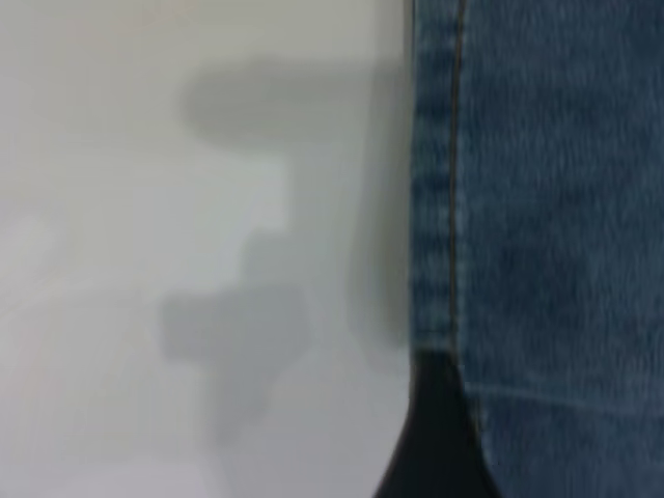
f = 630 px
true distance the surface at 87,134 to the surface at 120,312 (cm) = 6.2
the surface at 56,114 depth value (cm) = 21.6
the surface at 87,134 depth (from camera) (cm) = 21.7
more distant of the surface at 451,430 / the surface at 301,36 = surface at 301,36
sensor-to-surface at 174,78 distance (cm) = 21.7
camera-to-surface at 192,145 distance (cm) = 22.0
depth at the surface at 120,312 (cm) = 22.2
